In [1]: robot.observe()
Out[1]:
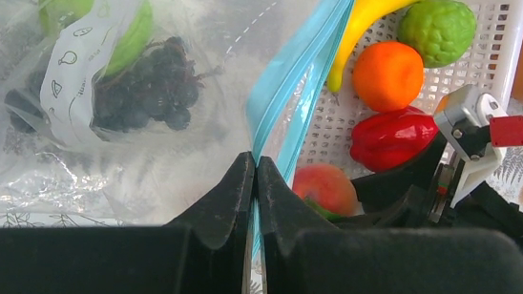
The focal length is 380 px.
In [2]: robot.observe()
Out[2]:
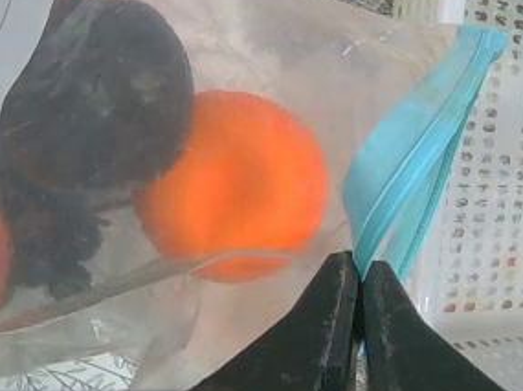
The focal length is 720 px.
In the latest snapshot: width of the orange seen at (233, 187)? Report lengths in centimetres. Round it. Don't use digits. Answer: seven centimetres
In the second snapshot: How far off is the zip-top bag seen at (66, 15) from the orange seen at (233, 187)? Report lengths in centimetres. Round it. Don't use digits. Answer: eight centimetres
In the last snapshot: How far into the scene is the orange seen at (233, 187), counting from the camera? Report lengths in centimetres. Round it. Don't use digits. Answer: twenty-six centimetres
